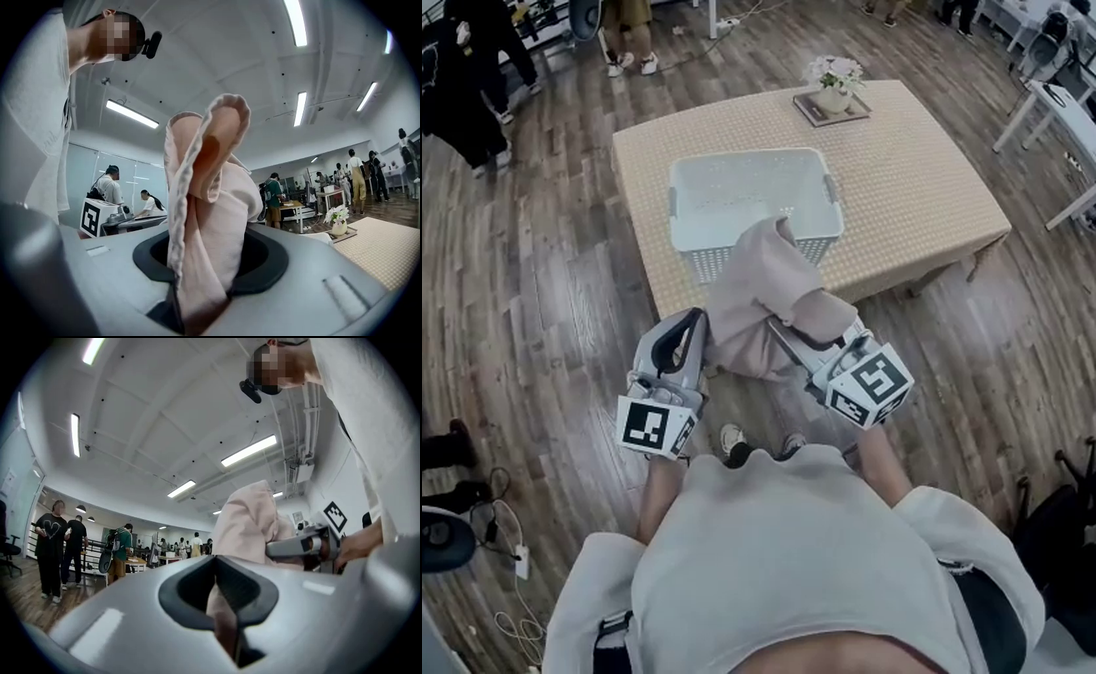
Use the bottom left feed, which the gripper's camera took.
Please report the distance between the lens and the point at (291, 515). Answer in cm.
393.5 centimeters.
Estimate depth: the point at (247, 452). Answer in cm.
176.1 centimeters.
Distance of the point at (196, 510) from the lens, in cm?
555.8 centimeters.
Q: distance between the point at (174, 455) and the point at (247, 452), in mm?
2112 millimeters.
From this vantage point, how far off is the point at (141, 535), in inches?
205.2 inches.
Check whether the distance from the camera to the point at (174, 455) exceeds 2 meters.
Yes.
